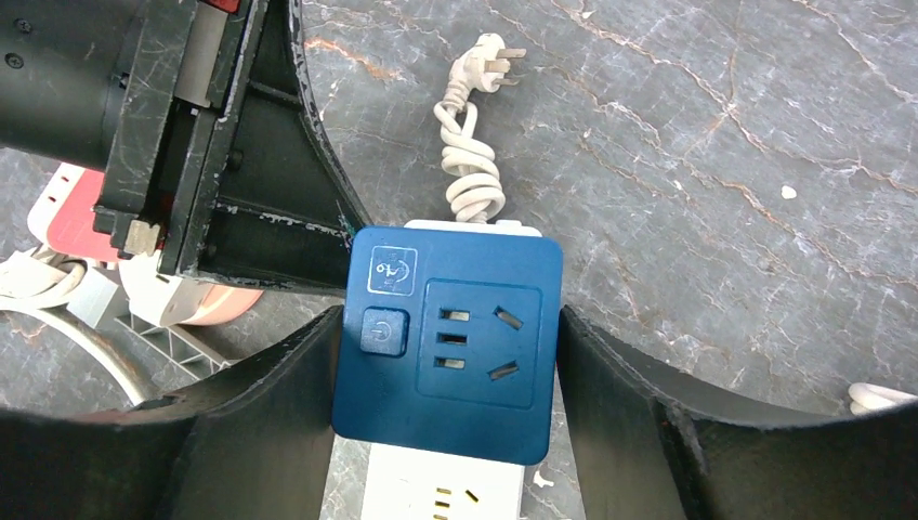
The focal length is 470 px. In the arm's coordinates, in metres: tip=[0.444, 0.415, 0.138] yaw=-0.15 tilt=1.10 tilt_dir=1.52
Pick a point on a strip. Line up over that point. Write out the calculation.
Strip: at (433, 493)
Going straight down, the gripper lands at: (451, 314)
Error right in the picture ≈ -0.028 m
Error up in the picture ≈ -0.079 m
Picture right, in the arm's axes = (cos(yaw), sin(yaw)) = (cos(-0.15), sin(-0.15)) = (0.989, -0.149)
Picture up, in the arm's axes = (-sin(yaw), cos(yaw)) = (0.149, 0.989)
Move = error right × picture right + error up × picture up = -0.028 × (0.989, -0.149) + (-0.079) × (0.149, 0.989) = (-0.039, -0.074) m
Goal = tip + move = (0.444, 0.415) + (-0.039, -0.074) = (0.405, 0.341) m
Length of the move = √((-0.039)² + (-0.074)²) = 0.084 m
Lined up to begin with (within 0.02 m)? 0.084 ≥ 0.02, so no
